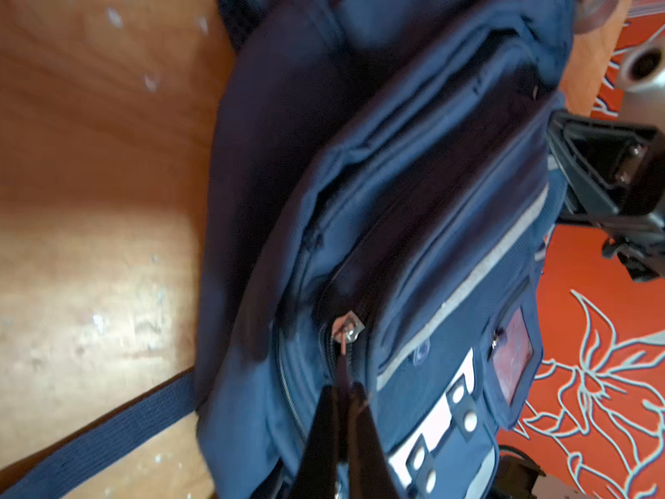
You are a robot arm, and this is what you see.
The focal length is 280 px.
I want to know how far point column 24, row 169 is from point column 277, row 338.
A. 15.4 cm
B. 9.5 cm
B
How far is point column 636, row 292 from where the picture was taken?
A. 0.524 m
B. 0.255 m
A
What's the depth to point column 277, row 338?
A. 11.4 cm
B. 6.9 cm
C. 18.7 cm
A
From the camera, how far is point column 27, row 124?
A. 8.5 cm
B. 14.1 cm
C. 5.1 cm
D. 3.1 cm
A
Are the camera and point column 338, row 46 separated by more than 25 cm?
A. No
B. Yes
A
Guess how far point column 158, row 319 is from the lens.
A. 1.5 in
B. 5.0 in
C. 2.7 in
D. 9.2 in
B
